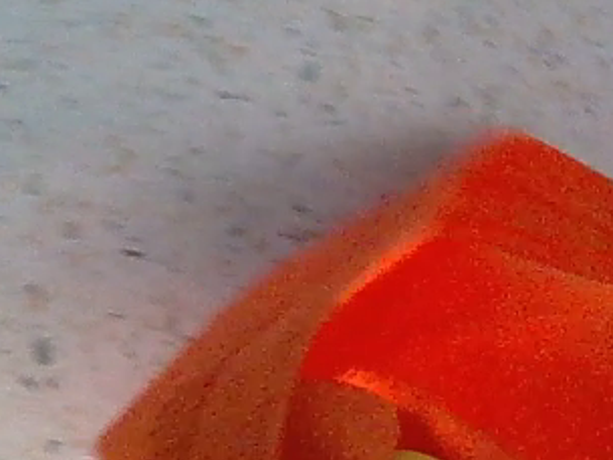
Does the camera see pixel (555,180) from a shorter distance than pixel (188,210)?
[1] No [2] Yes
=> [1] No
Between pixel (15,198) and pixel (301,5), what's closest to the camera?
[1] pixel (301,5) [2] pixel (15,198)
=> [2] pixel (15,198)
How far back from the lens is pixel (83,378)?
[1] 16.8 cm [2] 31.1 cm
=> [1] 16.8 cm
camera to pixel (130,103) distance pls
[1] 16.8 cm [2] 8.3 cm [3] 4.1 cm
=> [1] 16.8 cm
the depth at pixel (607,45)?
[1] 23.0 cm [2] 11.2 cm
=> [1] 23.0 cm
